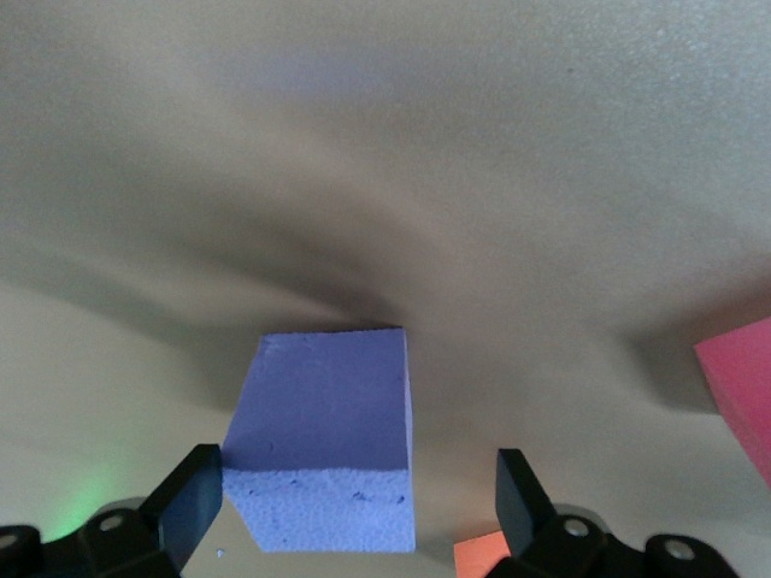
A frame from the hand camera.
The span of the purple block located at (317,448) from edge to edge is 6 centimetres.
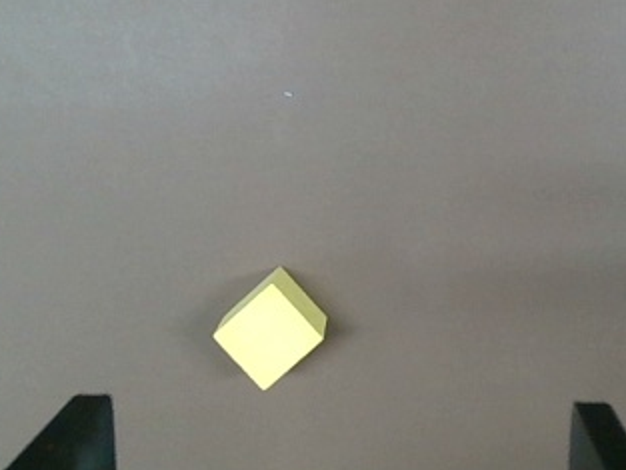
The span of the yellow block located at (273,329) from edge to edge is 7 centimetres.
